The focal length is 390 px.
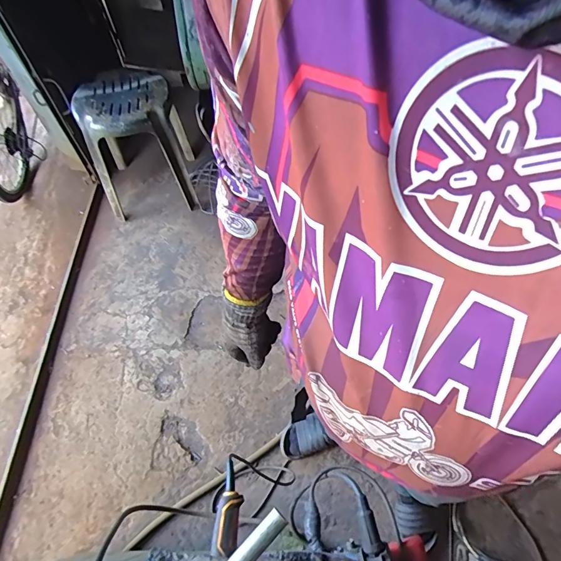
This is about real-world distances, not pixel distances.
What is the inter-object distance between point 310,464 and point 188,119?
4.825 ft

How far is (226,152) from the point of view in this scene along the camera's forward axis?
0.356 meters

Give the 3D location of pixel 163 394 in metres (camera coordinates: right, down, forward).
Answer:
(-0.374, 0.362, 1.230)

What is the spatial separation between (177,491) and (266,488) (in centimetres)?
25.5

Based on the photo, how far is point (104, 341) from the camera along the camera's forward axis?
131.1 cm

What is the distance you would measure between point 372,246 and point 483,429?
0.424 feet

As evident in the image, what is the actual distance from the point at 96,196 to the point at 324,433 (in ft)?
4.248

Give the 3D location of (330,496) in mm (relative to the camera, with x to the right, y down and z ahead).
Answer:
(143, 620, 1108)

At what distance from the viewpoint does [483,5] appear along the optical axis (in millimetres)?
121

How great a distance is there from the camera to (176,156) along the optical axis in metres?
1.478

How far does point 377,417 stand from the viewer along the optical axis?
0.870 ft

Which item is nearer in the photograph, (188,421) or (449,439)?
(449,439)

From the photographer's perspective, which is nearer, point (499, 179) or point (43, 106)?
point (499, 179)

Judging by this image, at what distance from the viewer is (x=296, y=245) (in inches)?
10.77

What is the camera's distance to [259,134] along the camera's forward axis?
0.239 meters

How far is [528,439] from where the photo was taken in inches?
8.55

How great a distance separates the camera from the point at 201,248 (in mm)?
1494

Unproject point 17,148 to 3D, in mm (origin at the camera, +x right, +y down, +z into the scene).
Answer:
(-1046, -525, 1537)

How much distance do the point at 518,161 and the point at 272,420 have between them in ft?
3.760

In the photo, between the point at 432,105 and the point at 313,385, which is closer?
the point at 432,105

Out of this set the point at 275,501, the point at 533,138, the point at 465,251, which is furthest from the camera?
the point at 275,501

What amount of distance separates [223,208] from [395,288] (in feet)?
0.882

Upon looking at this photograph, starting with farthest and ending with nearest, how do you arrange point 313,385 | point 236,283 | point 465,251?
point 236,283 > point 313,385 > point 465,251
